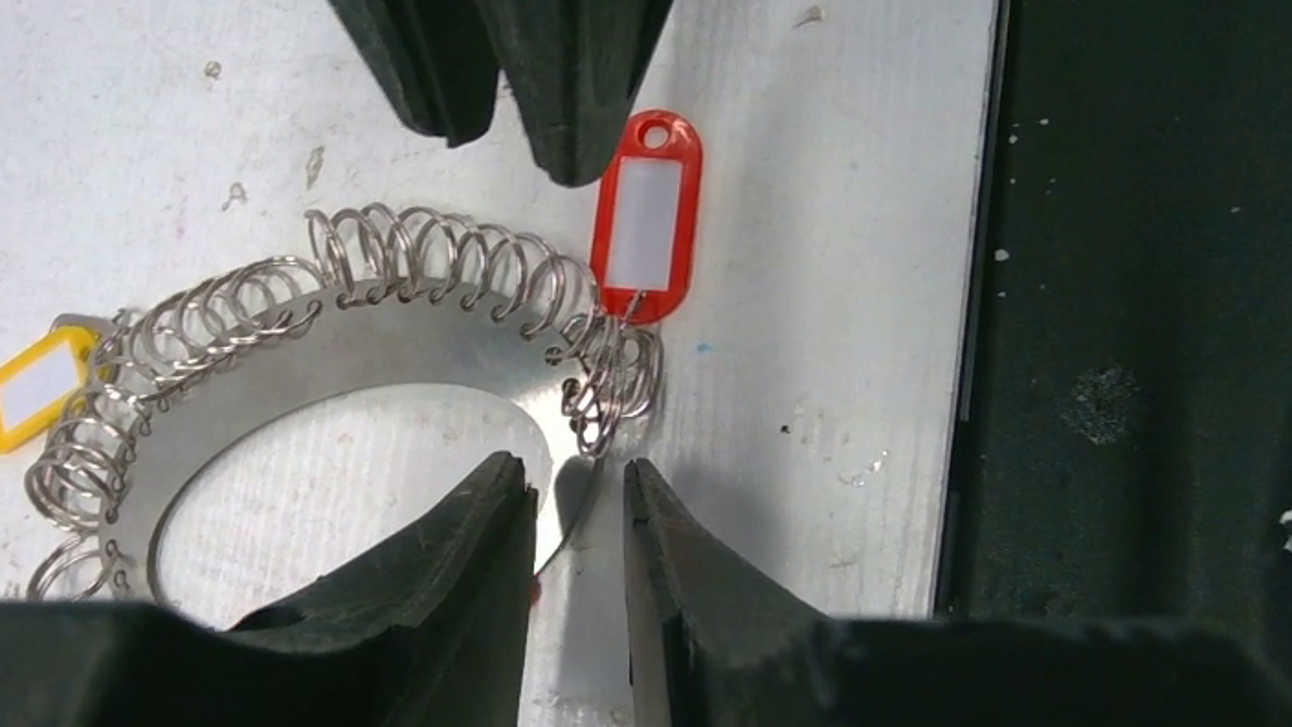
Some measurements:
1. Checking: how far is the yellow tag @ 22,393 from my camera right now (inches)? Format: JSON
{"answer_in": 8.4}
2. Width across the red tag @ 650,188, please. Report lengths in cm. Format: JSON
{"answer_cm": 2.2}
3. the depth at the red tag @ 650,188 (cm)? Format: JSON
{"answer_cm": 17.7}
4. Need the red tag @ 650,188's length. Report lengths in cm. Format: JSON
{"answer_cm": 4.8}
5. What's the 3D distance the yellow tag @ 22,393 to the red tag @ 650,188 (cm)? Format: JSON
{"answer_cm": 17.7}
